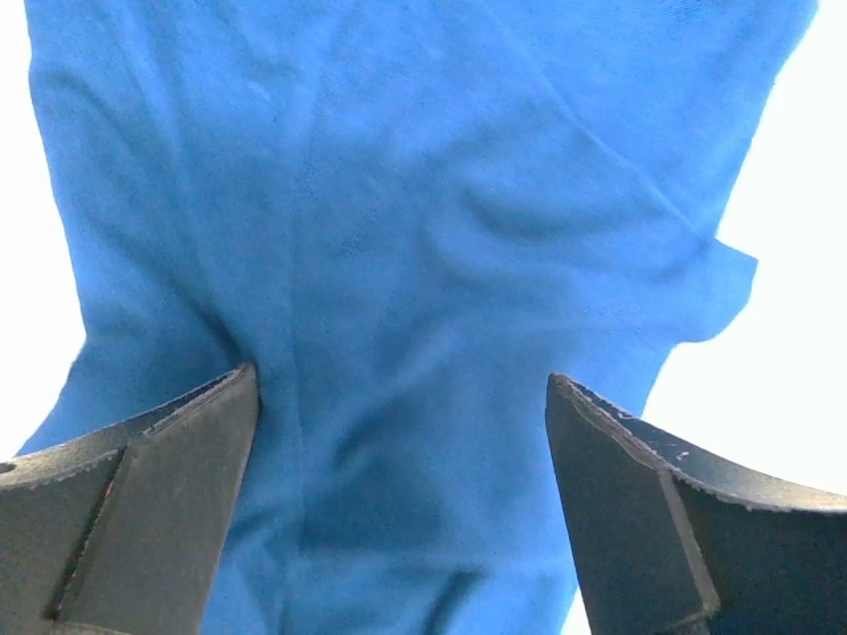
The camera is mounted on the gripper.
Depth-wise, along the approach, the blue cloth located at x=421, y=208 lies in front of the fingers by 6 centimeters.
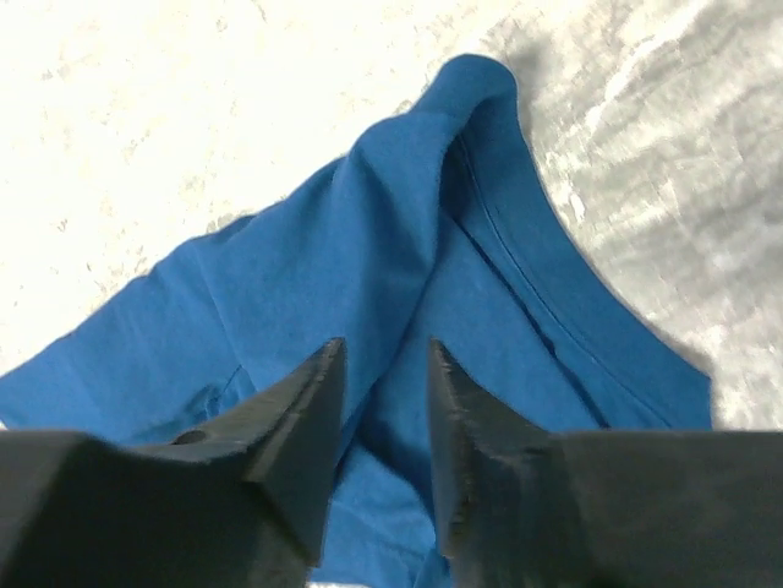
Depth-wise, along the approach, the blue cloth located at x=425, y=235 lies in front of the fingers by 6 centimeters.
